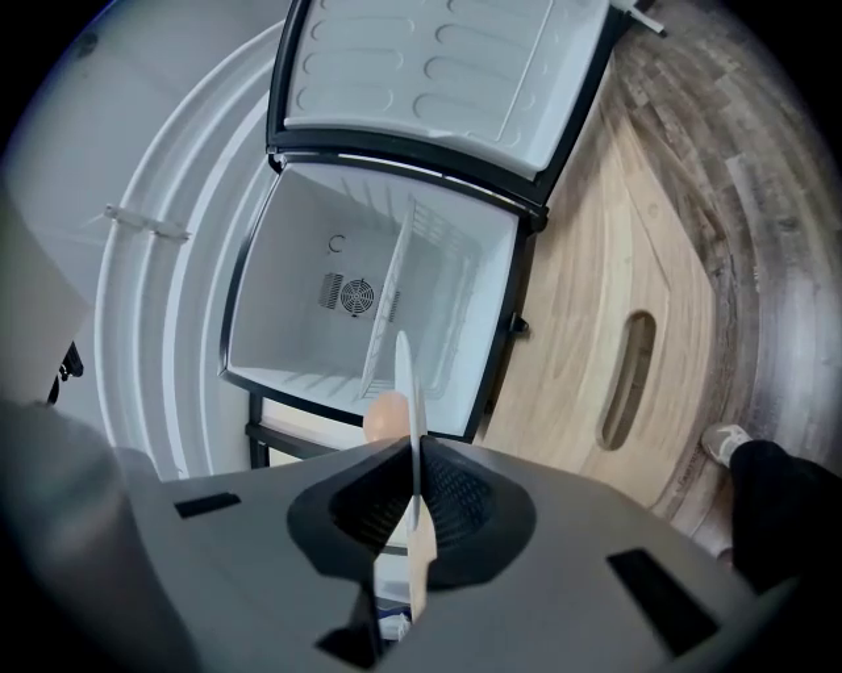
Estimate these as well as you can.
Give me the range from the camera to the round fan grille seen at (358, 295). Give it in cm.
46.4

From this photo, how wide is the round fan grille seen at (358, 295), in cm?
8.0

